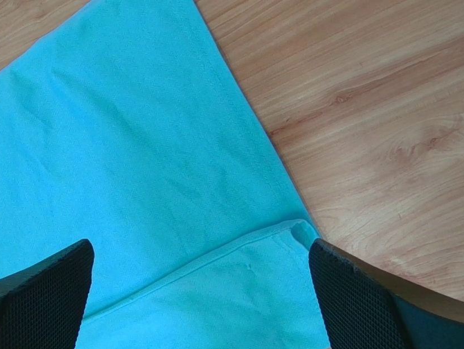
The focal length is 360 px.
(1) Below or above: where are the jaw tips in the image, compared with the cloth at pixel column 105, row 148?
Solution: below
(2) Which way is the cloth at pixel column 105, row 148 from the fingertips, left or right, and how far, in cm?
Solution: left 8.5 cm
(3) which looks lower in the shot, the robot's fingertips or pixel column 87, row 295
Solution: pixel column 87, row 295
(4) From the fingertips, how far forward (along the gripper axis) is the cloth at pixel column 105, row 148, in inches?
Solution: 5.9 in
